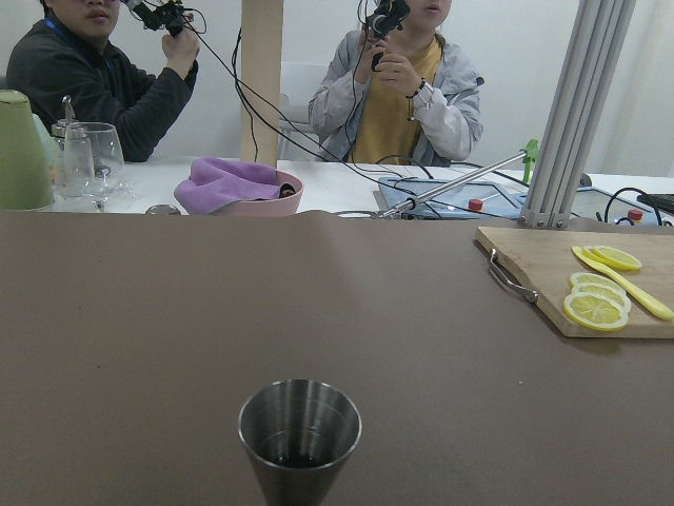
Which is farther out, the surface at [654, 24] or the surface at [510, 185]? The surface at [654, 24].
Is the surface at [21, 305] in front of the surface at [186, 64], as seen from the camera? Write 1 for yes and 0 for no. 1
What is the distance between the camera and the surface at [578, 310] (m)? ~0.478 m.
Give me the range from the camera to the surface at [656, 407]. (Unit: m) ~0.394 m.
Give me the direct distance from the surface at [578, 310] to the surface at [510, 185]. (Unit: m) ~0.851 m.
